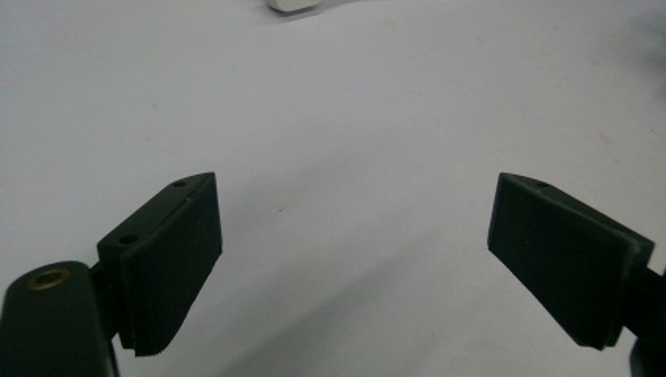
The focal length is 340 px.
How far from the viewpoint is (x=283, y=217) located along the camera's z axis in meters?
0.143

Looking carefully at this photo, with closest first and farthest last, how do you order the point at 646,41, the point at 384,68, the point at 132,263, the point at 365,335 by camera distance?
the point at 132,263 < the point at 365,335 < the point at 384,68 < the point at 646,41

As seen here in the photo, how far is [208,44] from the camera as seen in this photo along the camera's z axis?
184 mm

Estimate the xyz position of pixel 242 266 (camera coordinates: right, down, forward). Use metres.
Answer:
(-0.035, 0.030, 0.130)

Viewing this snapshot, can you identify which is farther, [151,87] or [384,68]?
[384,68]

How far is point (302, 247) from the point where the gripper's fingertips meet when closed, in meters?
0.041

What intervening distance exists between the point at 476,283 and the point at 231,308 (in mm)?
101

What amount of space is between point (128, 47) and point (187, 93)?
42mm

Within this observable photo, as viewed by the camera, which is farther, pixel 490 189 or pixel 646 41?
pixel 646 41

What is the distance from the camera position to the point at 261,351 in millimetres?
117

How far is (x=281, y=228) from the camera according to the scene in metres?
0.141

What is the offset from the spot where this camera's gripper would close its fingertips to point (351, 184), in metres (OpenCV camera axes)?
(-0.002, -0.004, 0.047)

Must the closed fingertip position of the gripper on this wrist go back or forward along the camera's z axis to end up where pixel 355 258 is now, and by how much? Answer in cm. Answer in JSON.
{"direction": "forward", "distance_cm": 2.9}

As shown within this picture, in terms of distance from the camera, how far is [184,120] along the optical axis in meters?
0.157

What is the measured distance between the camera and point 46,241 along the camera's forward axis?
120 mm

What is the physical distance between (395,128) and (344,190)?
50 mm

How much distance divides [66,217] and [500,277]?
0.177m

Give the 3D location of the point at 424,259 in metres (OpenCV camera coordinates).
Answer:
(0.039, 0.031, 0.147)

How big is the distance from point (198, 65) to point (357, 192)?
4.15 inches

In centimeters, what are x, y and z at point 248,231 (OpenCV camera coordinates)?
(-3.4, 1.7, 13.7)

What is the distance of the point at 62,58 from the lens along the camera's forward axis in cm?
16.1

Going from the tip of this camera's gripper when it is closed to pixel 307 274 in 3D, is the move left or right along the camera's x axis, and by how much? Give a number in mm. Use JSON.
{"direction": "left", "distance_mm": 20}

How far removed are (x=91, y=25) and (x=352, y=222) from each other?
168 millimetres

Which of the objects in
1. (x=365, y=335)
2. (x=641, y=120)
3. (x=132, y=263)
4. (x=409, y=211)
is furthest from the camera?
(x=641, y=120)

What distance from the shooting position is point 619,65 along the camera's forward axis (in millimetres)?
269

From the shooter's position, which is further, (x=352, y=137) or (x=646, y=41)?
(x=646, y=41)

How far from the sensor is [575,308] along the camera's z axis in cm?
7.5
